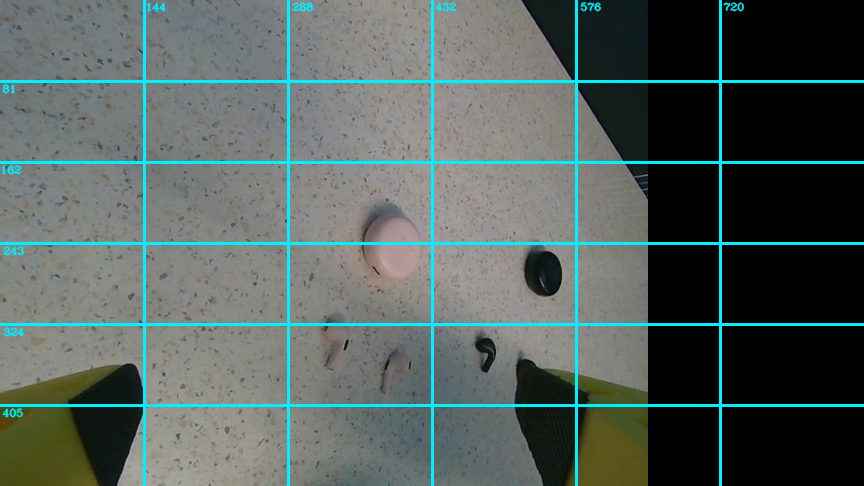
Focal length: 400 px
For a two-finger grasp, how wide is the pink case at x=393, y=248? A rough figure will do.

Around 5 cm

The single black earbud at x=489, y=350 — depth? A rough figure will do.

Around 36 cm

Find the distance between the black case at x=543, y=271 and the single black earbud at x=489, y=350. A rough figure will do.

Around 11 cm

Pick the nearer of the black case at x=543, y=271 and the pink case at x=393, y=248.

The pink case

